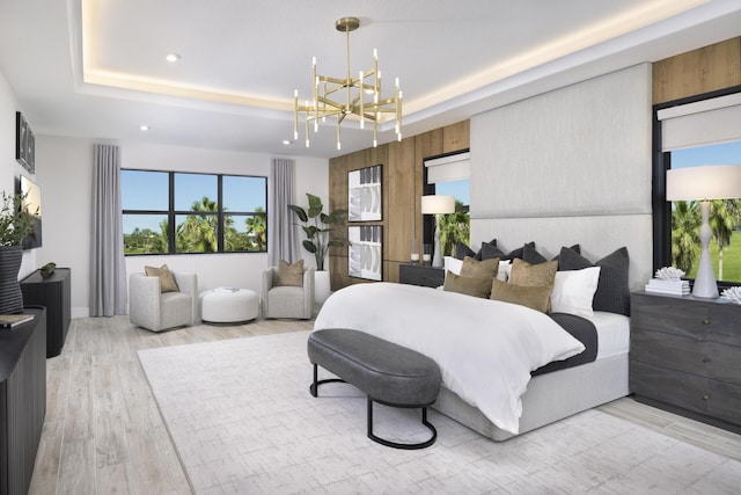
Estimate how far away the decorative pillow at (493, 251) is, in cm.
475.4
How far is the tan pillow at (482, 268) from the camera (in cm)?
436.7
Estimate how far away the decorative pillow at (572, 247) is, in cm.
412.5
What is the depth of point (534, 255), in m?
4.266
